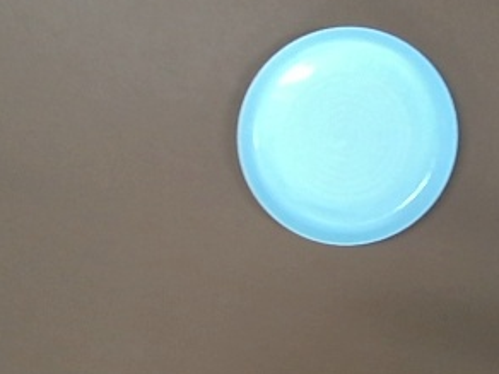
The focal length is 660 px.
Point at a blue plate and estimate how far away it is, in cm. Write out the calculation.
Pixel: (349, 137)
Endpoints: (236, 136), (458, 136)
Size in pixels = 458 - 236 = 222 px
True size ≈ 18.9 cm
Depth = focal length × true size / size in pixels = 660 × 18.9 / 222 = 56.2 cm
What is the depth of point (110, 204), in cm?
61.8
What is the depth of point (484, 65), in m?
0.56
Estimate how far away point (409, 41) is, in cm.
56.5
